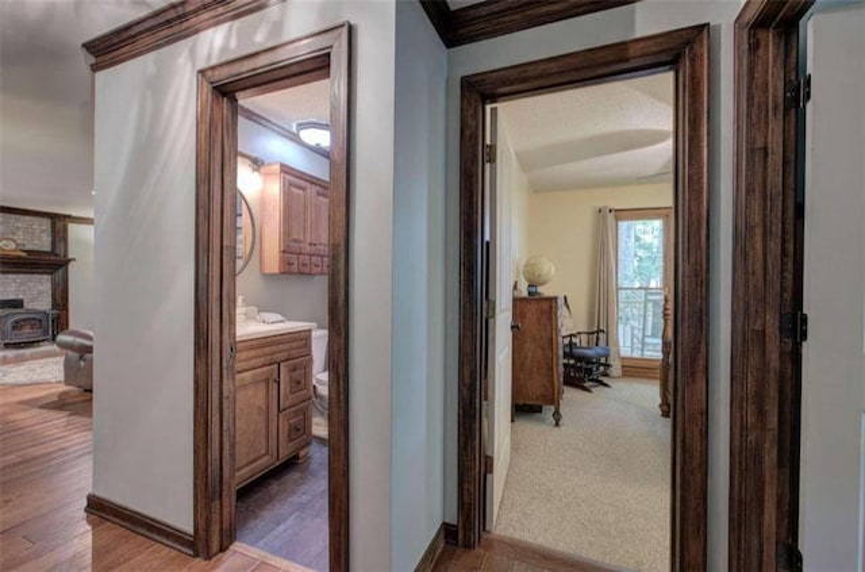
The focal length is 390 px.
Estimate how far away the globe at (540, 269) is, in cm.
353.1
